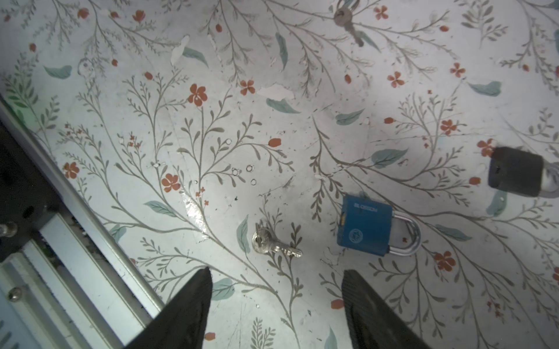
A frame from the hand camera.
From the camera's spot, on which side of the silver key at (266, 244) should I tell someone to look for the blue padlock, left or right?
Answer:
right
After flipping this image so top swaps with bottom, is the blue padlock on the right or left?
Answer:
right
